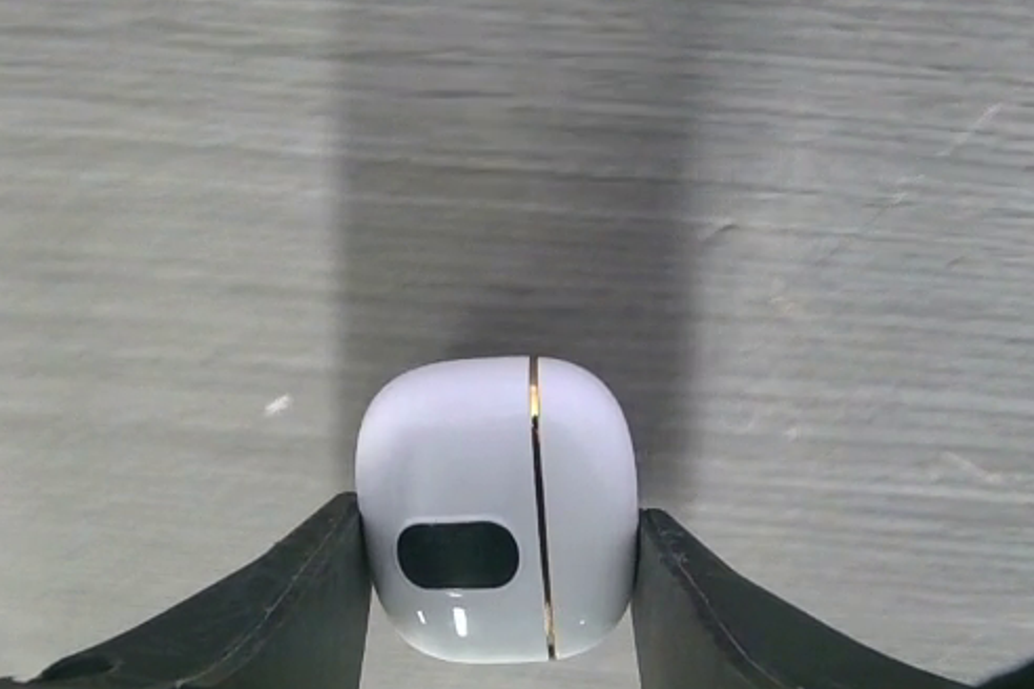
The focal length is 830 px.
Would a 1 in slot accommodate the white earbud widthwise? no
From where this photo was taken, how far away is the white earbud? 4.8 in
